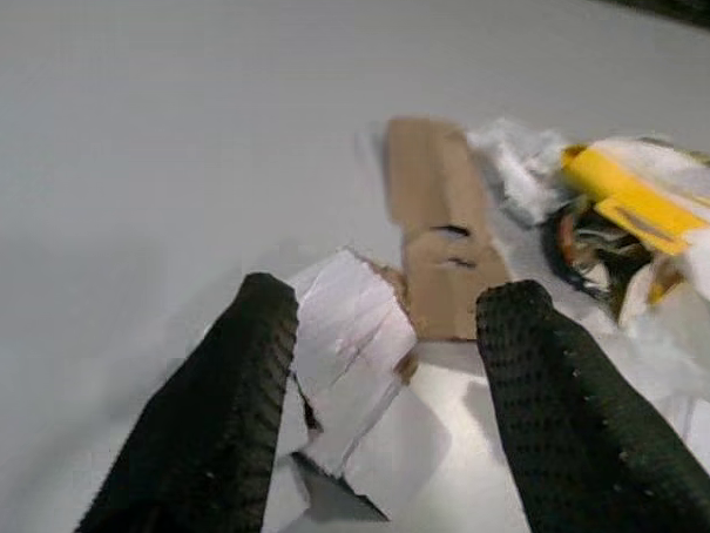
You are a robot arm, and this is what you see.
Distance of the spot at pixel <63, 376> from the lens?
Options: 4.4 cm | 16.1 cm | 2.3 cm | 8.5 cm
16.1 cm

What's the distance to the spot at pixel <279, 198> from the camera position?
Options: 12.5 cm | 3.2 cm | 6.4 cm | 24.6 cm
24.6 cm

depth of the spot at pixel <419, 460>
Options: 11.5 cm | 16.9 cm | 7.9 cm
16.9 cm

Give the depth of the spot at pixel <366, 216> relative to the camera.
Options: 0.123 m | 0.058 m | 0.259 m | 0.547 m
0.259 m

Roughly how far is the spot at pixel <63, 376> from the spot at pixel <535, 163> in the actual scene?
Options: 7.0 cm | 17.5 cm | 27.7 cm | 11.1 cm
27.7 cm

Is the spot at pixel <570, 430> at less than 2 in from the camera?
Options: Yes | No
No

